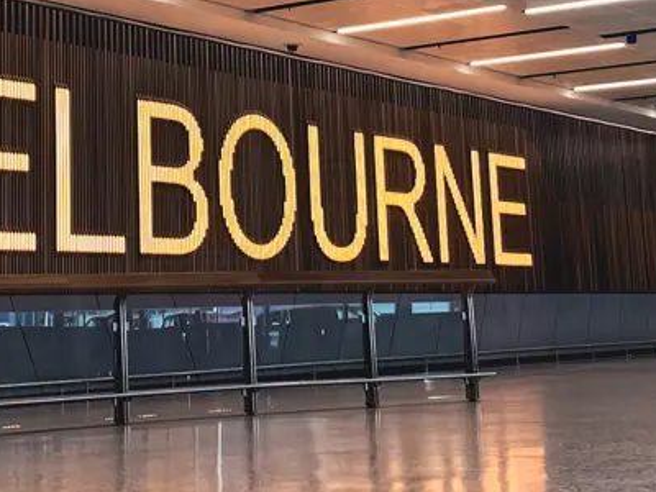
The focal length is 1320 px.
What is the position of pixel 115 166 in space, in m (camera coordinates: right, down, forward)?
(-2.14, -0.80, 13.21)

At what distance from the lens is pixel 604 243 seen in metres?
21.9

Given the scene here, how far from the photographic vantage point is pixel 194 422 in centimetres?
855

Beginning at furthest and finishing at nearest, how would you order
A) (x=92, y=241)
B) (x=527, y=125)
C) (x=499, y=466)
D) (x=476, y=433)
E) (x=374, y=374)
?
(x=527, y=125), (x=92, y=241), (x=374, y=374), (x=476, y=433), (x=499, y=466)

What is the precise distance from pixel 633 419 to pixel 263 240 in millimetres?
7742

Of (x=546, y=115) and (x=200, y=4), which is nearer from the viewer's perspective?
(x=200, y=4)

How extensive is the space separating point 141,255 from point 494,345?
7701 millimetres

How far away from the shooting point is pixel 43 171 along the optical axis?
40.7 ft

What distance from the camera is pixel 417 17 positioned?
47.2ft

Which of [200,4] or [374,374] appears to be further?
[200,4]

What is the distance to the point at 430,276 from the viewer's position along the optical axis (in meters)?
9.73

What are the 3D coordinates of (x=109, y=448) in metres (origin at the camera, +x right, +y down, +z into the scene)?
(-1.09, 1.01, 6.57)

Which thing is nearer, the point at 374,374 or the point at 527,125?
the point at 374,374

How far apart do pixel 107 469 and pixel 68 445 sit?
151cm

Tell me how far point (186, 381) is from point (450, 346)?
5305mm

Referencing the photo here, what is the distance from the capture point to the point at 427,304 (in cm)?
1870

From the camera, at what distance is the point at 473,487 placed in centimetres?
437

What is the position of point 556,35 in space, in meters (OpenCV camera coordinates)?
(2.62, -2.43, 15.42)

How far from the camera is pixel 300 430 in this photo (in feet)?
24.6

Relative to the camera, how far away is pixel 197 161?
14.2 meters

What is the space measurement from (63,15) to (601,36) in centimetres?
634

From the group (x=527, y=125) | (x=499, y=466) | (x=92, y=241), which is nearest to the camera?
(x=499, y=466)

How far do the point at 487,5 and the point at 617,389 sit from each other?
452 centimetres
